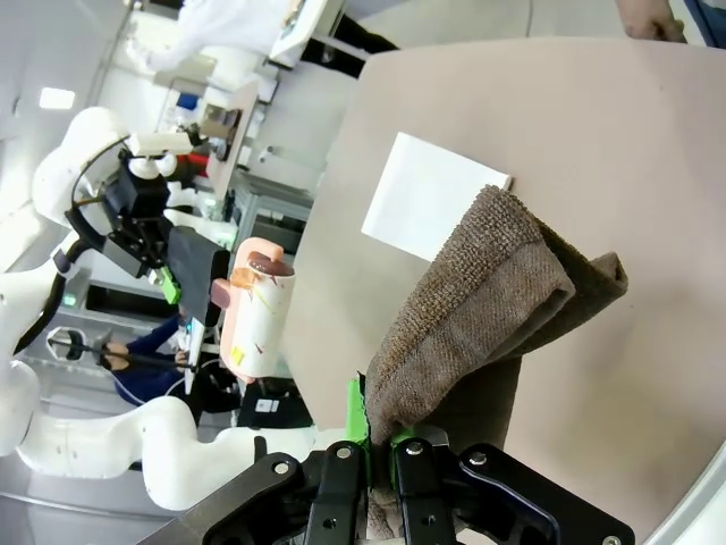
The surface at (271, 485) — depth?

0.09 metres.

Which is farther out, the surface at (258, 228) or the surface at (106, 25)?

The surface at (106, 25).

I'd like the distance from the camera to the surface at (604, 97).

0.29 metres.

Estimate the distance that separates the surface at (272, 132) and the surface at (106, 25).

2.30 metres.

Measure the straight-line distance from the surface at (258, 228) to the surface at (271, 485).

2.11 metres.

How far into the scene is the surface at (328, 337), counting from the camera?

0.63 metres.

Tell me how far into the scene the surface at (272, 132) sits, measured from the camera.

4.29 metres.

What's the camera's distance to the surface at (82, 491)?

2.61 metres.

